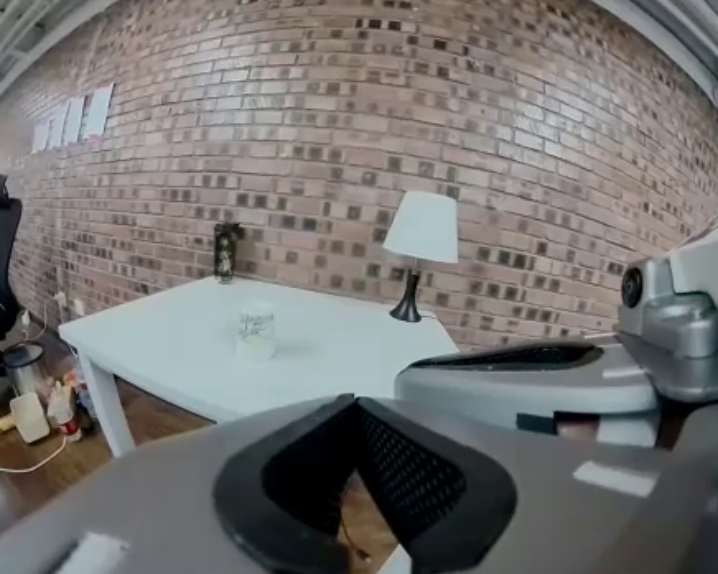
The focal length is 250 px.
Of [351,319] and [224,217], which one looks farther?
[224,217]

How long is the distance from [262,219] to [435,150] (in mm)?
642

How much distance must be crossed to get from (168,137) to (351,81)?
780 mm

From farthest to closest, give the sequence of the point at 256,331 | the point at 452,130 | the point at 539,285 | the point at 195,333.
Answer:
the point at 539,285
the point at 452,130
the point at 195,333
the point at 256,331

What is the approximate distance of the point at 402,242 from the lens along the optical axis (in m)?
0.636

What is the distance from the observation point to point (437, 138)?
0.733 metres

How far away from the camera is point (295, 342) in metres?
0.493

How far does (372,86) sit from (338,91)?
0.395ft

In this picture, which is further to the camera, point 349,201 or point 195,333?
point 349,201

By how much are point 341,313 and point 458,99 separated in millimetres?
821

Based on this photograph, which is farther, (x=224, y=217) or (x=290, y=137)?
(x=224, y=217)

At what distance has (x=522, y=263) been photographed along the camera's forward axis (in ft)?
2.624

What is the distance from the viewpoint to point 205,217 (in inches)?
33.24

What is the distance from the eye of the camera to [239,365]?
14.85 inches

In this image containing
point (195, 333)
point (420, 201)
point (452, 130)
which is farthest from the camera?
point (452, 130)

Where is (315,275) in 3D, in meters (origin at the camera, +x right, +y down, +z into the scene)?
(-0.153, -0.040, 0.860)

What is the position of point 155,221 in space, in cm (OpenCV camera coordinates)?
(-87.0, -27.7, 86.3)

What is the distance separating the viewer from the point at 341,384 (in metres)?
0.386

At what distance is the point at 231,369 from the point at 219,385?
4.5 centimetres

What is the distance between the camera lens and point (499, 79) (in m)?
0.664

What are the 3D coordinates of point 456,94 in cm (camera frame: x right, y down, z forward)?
(34.2, -66.2, 69.3)

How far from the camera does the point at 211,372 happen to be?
0.341 m

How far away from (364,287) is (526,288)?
0.594 metres
